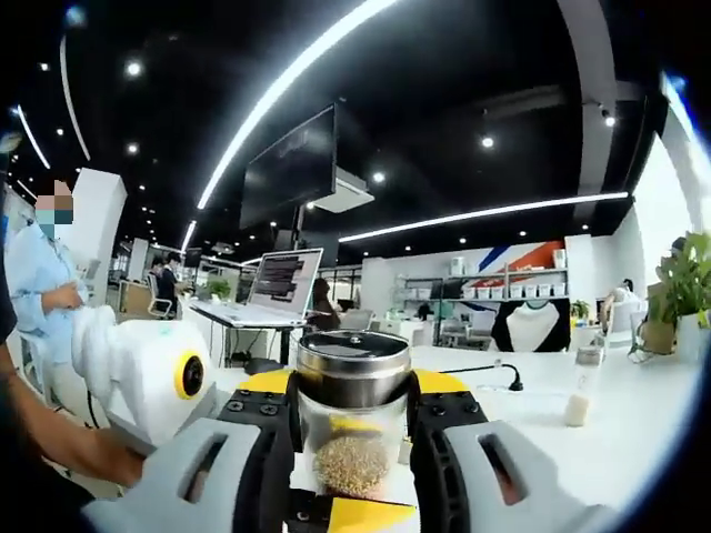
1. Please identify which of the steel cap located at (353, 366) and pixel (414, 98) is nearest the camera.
The steel cap located at (353, 366)
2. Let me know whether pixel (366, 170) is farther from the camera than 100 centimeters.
Yes
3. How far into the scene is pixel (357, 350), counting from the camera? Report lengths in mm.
97 millimeters
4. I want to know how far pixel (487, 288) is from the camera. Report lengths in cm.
449.8 centimeters
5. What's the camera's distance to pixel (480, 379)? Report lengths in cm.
50.8 centimeters
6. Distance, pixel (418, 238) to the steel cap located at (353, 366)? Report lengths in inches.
228.3 inches
